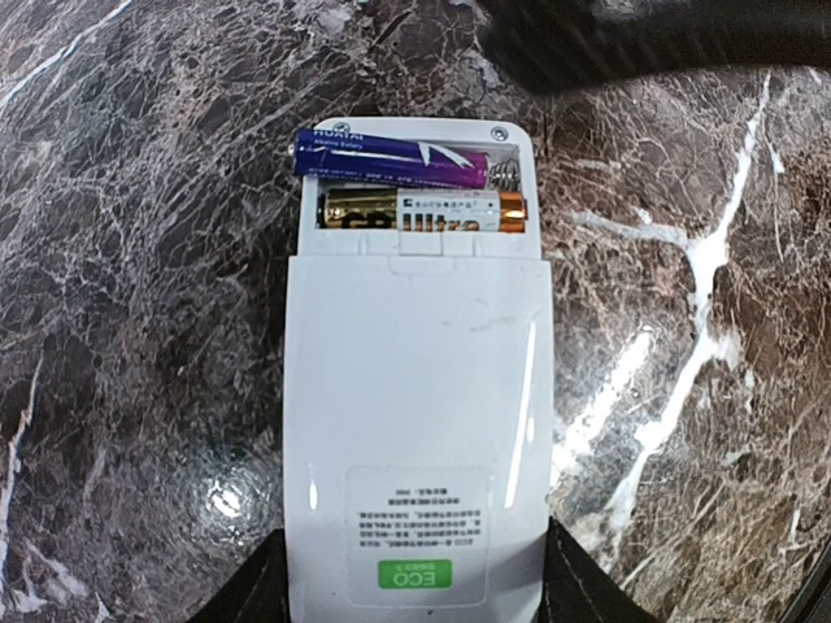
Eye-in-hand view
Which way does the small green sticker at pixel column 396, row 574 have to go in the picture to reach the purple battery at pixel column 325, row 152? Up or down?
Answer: Up
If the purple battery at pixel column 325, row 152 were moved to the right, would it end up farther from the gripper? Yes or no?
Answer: No
